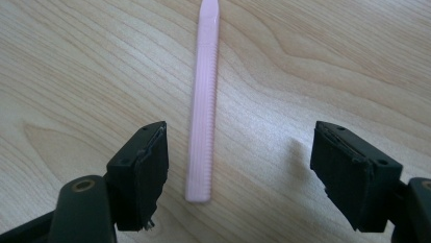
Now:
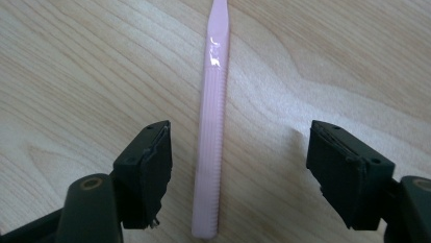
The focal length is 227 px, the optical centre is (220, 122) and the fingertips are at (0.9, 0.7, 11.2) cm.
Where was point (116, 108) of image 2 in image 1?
[112, 86]
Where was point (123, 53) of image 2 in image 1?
[121, 37]
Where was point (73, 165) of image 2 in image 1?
[69, 140]
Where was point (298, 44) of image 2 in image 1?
[281, 26]
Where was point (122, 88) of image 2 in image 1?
[120, 67]
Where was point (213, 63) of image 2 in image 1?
[205, 39]
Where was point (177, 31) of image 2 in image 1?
[172, 19]
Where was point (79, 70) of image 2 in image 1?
[80, 53]
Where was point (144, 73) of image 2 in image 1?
[141, 53]
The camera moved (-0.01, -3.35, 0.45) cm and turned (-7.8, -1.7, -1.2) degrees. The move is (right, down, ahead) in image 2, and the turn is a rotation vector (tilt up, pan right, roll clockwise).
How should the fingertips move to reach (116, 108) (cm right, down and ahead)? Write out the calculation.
Same point in image 1: (112, 86)
Lens distortion: small
Corrected for the turn = (112, 86) rotated by (7.8, 1.7, 1.2) degrees = (118, 52)
Disparity in y = 52 - 108 = -56 px
Pixels from centre = 52 - 122 = -70 px
Depth = (focal length * move down - pixels from centre * move ahead) / disparity = (227 * (-3.35) - (-70) * 0.45) / (-56) = (-760.45 - (-31.5)) / (-56) = -728.95 / (-56) = 13.0 cm
Right of the camera = (x - centre x) * depth / focal length = (116 - 220) * 13.0 / 227 = -6.0 cm
Down from the camera = (y - centre y) * depth / focal length = (108 - 122) * 13.0 / 227 = -0.8 cm
Offset = (right, down, depth) - fingertips = (-6.0, -0.8, 13.0) - (0.9, 0.7, 11.2) = (-6.9, -1.5, 1.8) cm
Is that point where the fingertips would close? no
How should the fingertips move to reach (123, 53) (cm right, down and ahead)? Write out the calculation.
Same point in image 1: (121, 37)
Lens distortion: small
Corrected for the turn = (121, 37) rotated by (7.8, 1.7, 1.2) degrees = (125, -1)
Disparity in y = -1 - 53 = -54 px
Pixels from centre = -1 - 122 = -123 px
Depth = (focal length * move down - pixels from centre * move ahead) / disparity = (227 * (-3.35) - (-123) * 0.45) / (-54) = (-760.45 - (-55.35)) / (-54) = -705.1 / (-54) = 13.1 cm
Right of the camera = (x - centre x) * depth / focal length = (123 - 220) * 13.1 / 227 = -5.6 cm
Down from the camera = (y - centre y) * depth / focal length = (53 - 122) * 13.1 / 227 = -4.0 cm
Offset = (right, down, depth) - fingertips = (-5.6, -4.0, 13.1) - (0.9, 0.7, 11.2) = (-6.5, -4.7, 1.9) cm
Is that point where the fingertips would close? no
